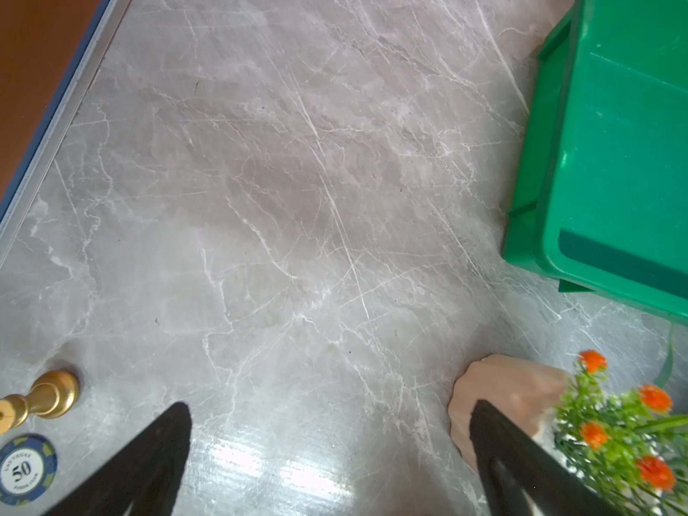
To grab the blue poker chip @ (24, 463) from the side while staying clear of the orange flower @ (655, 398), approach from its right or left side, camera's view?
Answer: left
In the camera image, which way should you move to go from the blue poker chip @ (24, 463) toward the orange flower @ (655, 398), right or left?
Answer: right
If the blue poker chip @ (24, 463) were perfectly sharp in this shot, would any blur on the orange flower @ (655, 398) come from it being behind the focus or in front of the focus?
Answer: in front of the focus
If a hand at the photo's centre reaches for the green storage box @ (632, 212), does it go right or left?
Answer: right
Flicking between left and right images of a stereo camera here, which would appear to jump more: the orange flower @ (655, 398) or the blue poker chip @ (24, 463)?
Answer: the orange flower
